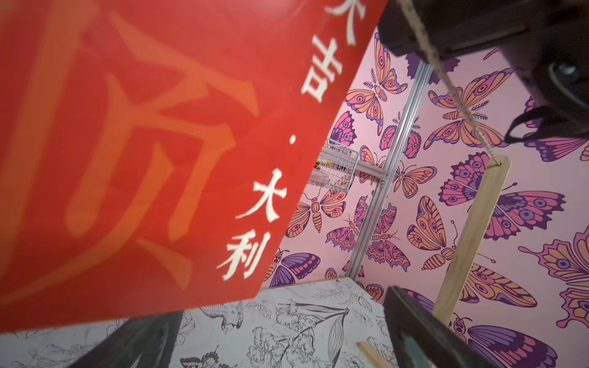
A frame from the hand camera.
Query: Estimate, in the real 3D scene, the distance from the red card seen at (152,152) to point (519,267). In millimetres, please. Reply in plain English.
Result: I'd say 801 mm.
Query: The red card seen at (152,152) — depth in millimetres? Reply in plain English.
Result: 55 mm from the camera.
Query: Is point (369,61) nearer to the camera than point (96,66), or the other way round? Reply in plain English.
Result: Point (96,66).
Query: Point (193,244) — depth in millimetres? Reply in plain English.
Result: Looks like 70 mm.
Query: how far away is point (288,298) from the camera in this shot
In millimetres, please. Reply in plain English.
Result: It's 580 mm away.
